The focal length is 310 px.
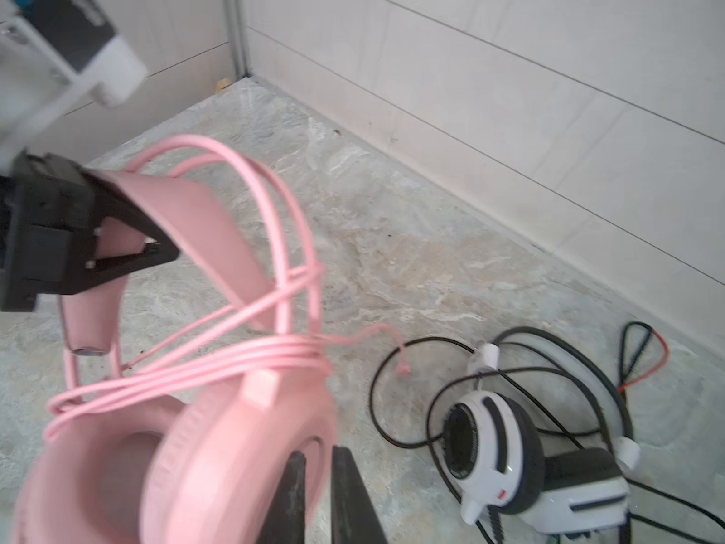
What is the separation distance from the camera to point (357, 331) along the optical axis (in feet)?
1.348

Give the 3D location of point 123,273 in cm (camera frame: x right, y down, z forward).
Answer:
(-16.6, 0.1, 19.0)

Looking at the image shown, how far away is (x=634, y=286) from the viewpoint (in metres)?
0.524

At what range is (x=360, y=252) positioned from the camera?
480 mm

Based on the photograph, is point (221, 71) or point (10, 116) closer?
point (10, 116)

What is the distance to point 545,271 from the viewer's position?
0.522 m

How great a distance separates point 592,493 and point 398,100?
0.549 meters

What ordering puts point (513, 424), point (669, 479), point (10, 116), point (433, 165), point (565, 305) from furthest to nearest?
1. point (433, 165)
2. point (565, 305)
3. point (669, 479)
4. point (513, 424)
5. point (10, 116)

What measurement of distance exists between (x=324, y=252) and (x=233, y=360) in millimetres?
361

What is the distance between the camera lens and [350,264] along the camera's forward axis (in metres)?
0.464

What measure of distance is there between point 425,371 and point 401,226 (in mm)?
223

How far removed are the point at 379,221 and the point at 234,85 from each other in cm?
45.5

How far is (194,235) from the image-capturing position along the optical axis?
0.486 feet

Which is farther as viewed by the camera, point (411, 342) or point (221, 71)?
point (221, 71)

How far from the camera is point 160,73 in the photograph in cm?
57.6

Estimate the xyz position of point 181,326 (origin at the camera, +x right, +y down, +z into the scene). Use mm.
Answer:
(-239, 67, 368)

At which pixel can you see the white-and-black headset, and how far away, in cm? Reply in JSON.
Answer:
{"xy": [492, 452], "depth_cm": 28.0}

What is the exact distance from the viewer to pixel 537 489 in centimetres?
26.9
